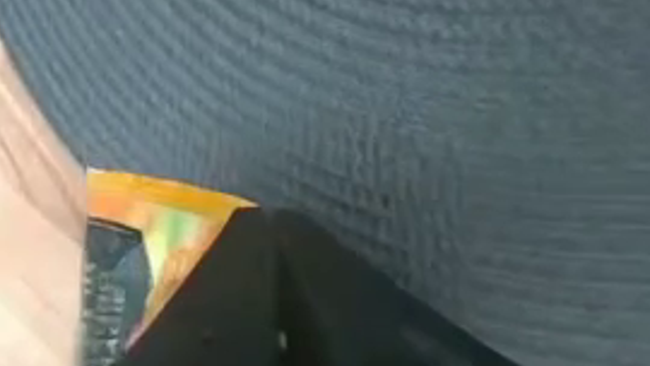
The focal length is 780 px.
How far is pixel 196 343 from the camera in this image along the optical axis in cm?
6.7

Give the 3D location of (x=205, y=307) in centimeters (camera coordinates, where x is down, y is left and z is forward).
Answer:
(1.2, 1.2, 7.5)

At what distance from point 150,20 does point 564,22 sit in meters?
0.100

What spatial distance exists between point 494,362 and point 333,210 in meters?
0.107

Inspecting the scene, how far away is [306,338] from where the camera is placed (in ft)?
0.269

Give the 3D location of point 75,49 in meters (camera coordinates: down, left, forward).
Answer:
(-0.037, 0.070, 0.209)

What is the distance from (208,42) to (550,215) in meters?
0.085

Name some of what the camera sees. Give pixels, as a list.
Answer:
- orange-yellow tea sachet (148, 270)

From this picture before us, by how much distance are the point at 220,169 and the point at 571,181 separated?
8.1 cm

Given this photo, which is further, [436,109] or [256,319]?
[436,109]

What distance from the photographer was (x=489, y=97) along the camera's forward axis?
150 millimetres

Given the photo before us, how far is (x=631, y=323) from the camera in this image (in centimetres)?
14.7

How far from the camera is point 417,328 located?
7.4cm

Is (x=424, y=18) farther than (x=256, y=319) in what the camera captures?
Yes

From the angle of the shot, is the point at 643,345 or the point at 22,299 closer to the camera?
the point at 643,345

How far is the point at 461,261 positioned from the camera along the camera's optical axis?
0.162 m

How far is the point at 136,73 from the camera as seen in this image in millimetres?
199

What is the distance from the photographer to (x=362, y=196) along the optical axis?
0.559 ft
